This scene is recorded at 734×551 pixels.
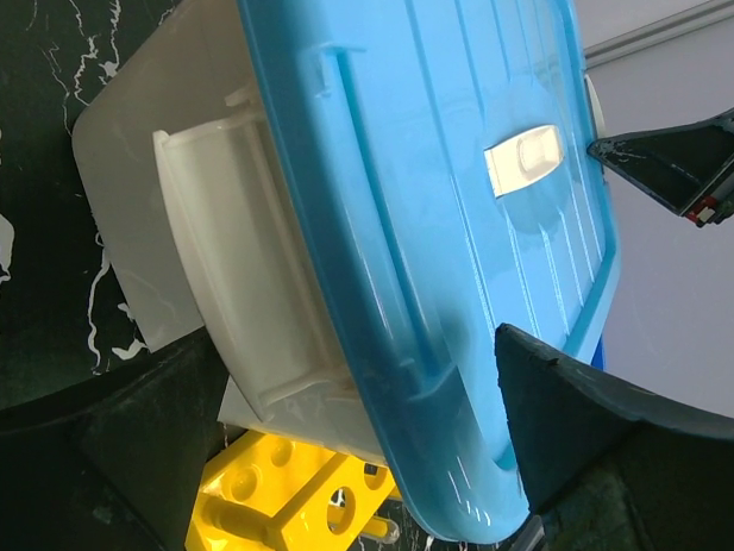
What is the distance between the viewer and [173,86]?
162mm

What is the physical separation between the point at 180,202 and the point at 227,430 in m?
0.205

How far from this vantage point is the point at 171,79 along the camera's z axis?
0.529ft

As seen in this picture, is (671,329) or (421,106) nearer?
(421,106)

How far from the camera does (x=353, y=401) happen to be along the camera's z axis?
145 millimetres

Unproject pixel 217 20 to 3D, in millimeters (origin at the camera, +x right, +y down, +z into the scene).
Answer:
(-44, -75, 136)

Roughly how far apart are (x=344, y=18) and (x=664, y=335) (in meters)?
0.830

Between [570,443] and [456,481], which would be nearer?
[570,443]

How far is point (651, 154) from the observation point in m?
0.335

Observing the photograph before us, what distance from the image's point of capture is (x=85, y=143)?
219 millimetres

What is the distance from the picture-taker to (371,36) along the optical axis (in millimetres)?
129

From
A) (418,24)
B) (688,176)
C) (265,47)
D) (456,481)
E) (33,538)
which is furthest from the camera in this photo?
(688,176)

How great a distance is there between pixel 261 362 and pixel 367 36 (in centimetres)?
9.5

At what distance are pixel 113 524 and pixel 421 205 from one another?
0.354ft

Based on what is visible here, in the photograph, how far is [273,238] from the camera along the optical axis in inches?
5.11

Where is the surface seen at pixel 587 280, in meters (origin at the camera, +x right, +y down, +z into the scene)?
(0.140, 0.003, 0.294)

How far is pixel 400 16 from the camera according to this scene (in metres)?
0.147

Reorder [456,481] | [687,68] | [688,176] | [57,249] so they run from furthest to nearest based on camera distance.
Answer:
[687,68] > [688,176] > [57,249] > [456,481]

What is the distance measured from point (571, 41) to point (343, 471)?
33.3 centimetres

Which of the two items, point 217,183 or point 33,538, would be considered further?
point 217,183

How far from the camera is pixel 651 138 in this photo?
33.2 centimetres

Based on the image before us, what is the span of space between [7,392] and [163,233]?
98 millimetres

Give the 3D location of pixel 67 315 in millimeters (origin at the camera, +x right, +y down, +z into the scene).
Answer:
(-145, 20, 221)
